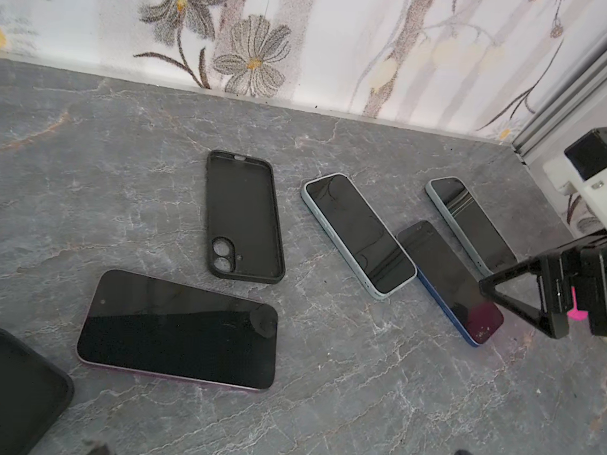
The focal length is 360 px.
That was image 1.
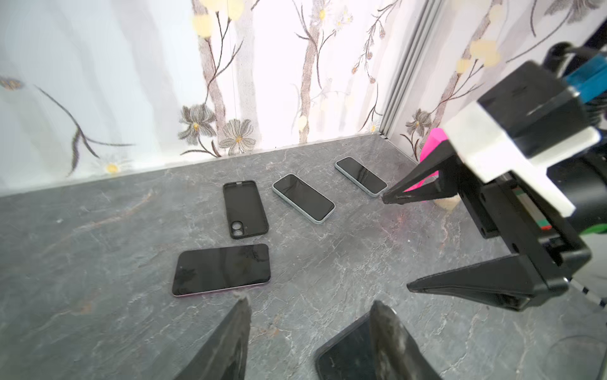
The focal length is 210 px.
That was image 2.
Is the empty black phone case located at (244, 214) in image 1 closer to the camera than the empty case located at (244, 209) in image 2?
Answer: Yes
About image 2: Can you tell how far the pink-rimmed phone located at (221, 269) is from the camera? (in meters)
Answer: Approx. 0.348 meters
